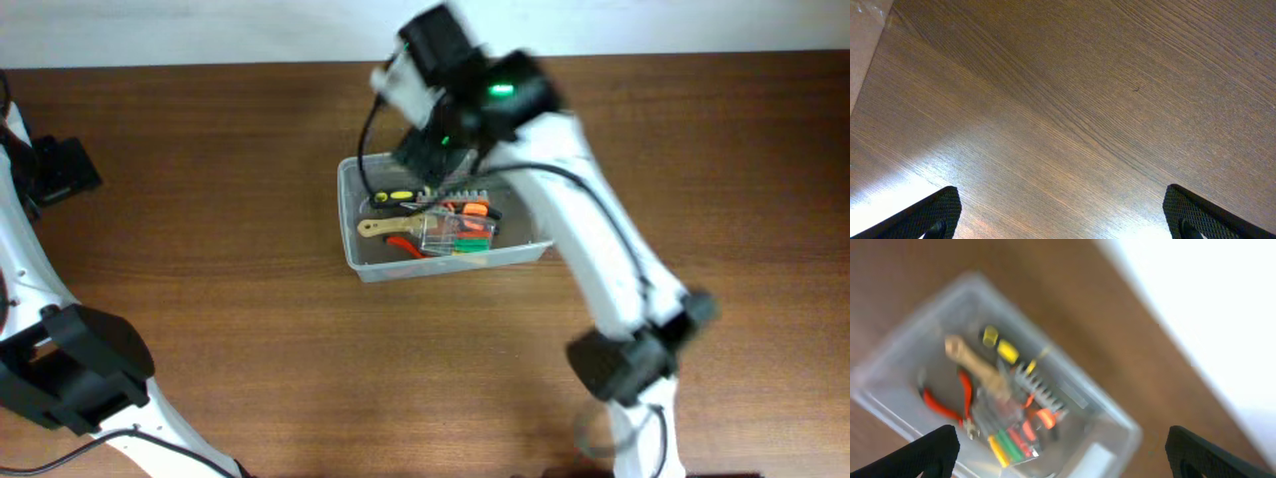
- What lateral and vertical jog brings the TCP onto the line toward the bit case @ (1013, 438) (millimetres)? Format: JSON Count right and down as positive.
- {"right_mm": -79, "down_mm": 194}
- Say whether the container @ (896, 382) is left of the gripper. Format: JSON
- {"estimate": true}
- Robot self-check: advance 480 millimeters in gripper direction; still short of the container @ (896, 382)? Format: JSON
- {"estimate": false}
